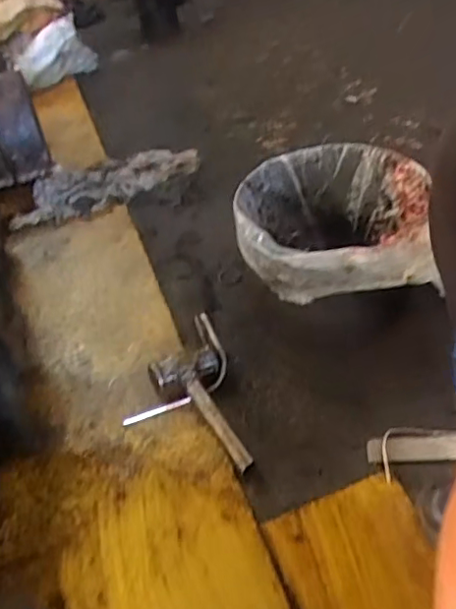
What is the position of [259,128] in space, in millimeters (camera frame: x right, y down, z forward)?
(89, -482, 1587)

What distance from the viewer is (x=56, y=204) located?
4.080 feet

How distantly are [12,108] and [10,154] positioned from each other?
98mm

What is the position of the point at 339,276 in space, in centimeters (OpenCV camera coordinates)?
(14.7, -3.6, 74.8)

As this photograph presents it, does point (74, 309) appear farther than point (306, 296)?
Yes

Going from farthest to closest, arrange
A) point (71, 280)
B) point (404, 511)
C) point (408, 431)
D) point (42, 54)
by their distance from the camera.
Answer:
point (42, 54) > point (71, 280) > point (408, 431) > point (404, 511)

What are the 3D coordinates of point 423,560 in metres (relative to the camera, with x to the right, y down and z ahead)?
(0.214, 0.280, 0.606)

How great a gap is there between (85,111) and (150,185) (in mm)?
614

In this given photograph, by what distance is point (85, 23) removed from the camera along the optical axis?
7.751 feet

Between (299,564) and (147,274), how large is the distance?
0.590 metres

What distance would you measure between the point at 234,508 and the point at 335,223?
535 millimetres

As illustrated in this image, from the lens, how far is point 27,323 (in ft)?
3.217

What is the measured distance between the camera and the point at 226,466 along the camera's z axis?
721 mm

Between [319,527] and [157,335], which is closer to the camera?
[319,527]

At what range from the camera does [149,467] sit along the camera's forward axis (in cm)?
73.9

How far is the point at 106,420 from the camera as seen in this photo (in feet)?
2.659

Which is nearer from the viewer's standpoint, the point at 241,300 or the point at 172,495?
the point at 172,495

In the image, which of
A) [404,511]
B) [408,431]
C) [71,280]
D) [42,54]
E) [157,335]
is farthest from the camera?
[42,54]

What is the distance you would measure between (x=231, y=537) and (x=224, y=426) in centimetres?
14.3

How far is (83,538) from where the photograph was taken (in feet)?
2.241

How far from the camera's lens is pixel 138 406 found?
0.826 meters

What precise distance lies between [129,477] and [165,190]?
0.706m

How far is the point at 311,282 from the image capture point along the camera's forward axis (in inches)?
30.54
